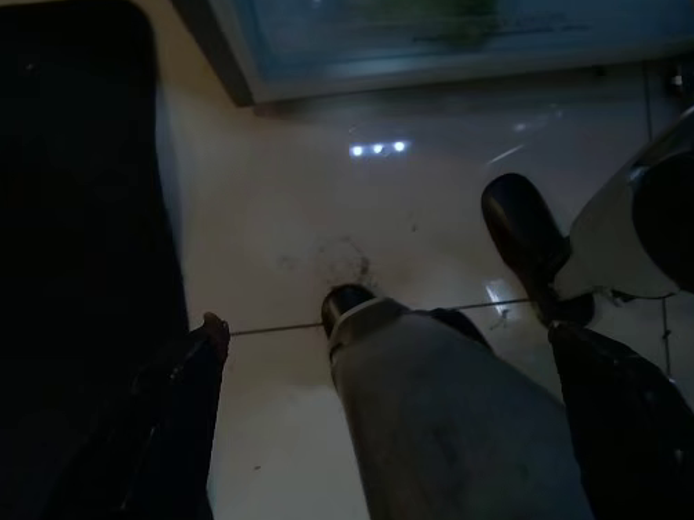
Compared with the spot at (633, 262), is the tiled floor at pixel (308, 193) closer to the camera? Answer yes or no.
no
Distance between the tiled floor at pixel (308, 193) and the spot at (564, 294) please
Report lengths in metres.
0.292
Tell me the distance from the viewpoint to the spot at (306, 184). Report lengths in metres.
0.620
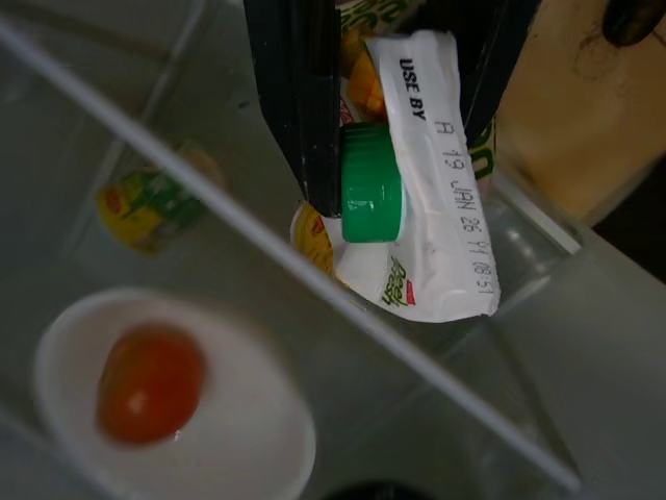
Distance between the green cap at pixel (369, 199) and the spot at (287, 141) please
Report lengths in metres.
0.020
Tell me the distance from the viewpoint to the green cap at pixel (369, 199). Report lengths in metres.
0.084
